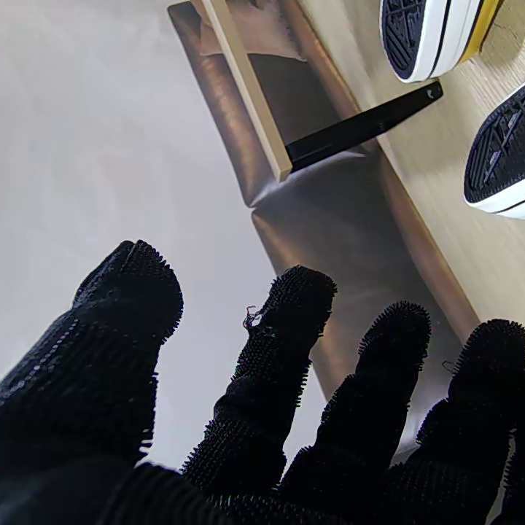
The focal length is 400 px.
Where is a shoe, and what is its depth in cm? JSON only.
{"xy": [432, 30], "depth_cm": 23.7}
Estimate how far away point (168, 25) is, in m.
0.647
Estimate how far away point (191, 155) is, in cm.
59.7
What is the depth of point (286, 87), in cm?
65.1
